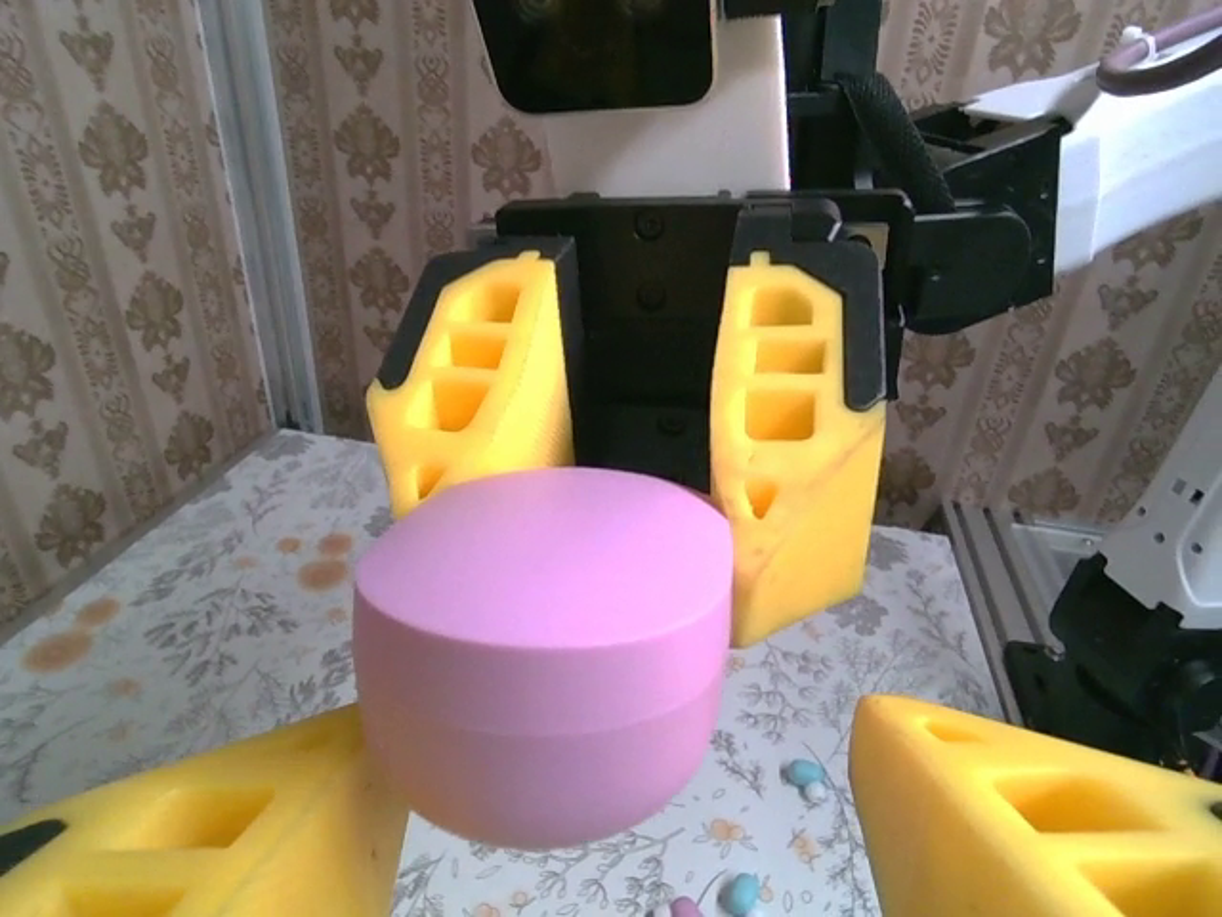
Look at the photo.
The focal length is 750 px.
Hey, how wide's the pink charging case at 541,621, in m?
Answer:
Approx. 0.035 metres
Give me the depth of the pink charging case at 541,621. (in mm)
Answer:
Approx. 64 millimetres
